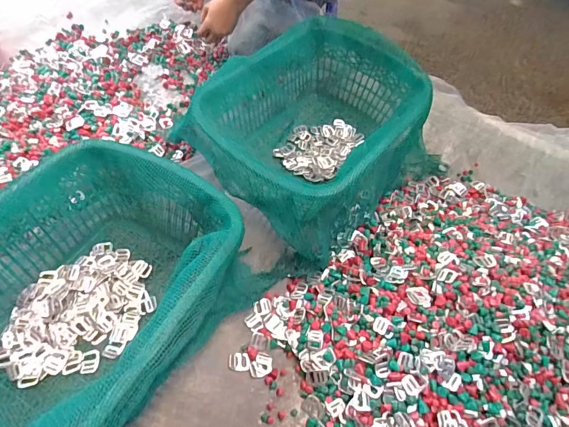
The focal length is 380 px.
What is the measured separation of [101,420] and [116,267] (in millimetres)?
319

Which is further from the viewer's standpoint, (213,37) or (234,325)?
(213,37)

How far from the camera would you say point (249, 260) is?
2.397 feet

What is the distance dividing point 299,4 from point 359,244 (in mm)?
746

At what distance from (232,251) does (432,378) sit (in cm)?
34.2

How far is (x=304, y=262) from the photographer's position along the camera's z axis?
71.8cm

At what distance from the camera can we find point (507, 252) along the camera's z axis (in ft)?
2.22

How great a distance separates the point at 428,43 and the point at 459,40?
0.421 ft

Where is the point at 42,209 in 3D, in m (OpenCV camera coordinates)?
(-0.391, -0.006, 0.621)

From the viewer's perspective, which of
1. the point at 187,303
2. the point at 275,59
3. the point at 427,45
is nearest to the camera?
the point at 187,303

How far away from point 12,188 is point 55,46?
693 mm

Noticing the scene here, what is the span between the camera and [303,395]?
1.945 ft

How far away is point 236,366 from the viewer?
60.6cm

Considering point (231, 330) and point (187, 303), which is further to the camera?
point (231, 330)

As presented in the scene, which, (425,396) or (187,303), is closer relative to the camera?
(187,303)

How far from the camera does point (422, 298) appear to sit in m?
0.61

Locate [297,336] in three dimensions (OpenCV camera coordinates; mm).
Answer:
(21, 203, 635)

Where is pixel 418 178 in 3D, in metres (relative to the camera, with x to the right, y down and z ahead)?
(0.302, -0.080, 0.865)

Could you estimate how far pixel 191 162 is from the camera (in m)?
0.82

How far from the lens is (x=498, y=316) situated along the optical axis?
579mm

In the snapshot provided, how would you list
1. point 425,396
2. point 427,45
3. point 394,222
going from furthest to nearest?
point 427,45 → point 394,222 → point 425,396

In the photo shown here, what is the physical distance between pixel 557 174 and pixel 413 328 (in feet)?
1.93

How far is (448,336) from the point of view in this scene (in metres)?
0.57
